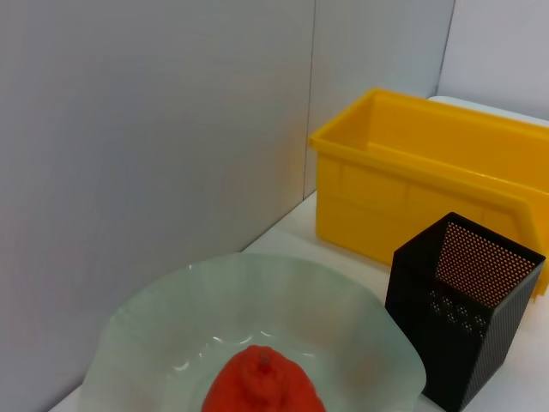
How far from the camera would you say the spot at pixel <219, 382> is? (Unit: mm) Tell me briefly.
The distance between the lens and the spot at pixel <219, 382> is 338 millimeters.
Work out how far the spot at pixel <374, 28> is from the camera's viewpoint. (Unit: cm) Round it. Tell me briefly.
The depth of the spot at pixel <374, 28> is 59 centimeters.
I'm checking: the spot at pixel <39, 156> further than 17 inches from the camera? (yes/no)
No.
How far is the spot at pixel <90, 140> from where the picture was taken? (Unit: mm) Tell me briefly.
The spot at pixel <90, 140> has a depth from the camera of 320 millimeters.
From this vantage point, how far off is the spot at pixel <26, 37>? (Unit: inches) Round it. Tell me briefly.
The camera sees the spot at pixel <26, 37> at a depth of 10 inches.
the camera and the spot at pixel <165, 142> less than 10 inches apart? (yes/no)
No.
